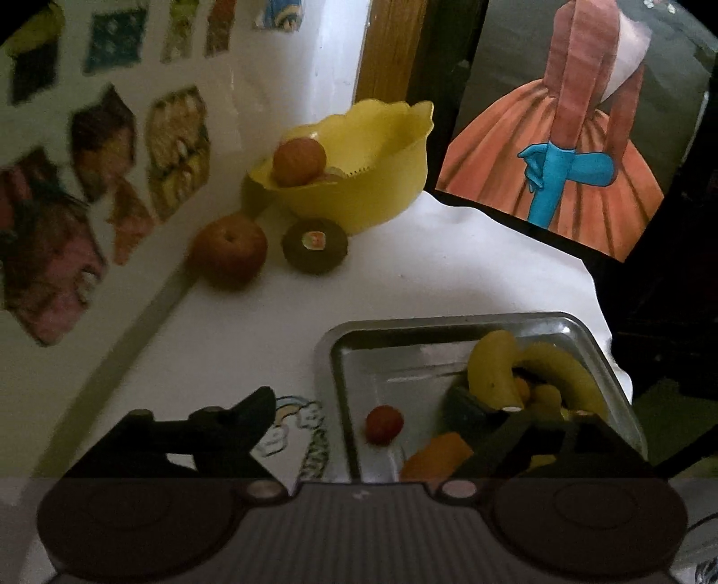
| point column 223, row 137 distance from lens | 27 cm |
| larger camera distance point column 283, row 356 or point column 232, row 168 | point column 232, row 168 |
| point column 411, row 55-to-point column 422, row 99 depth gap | 22 cm |
